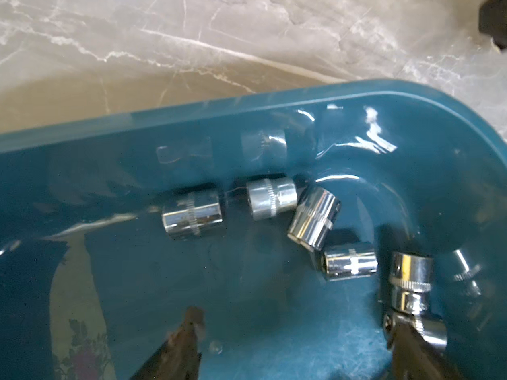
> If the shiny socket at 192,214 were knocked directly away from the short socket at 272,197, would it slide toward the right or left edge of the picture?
left
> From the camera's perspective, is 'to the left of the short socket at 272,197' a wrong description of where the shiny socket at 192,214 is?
no
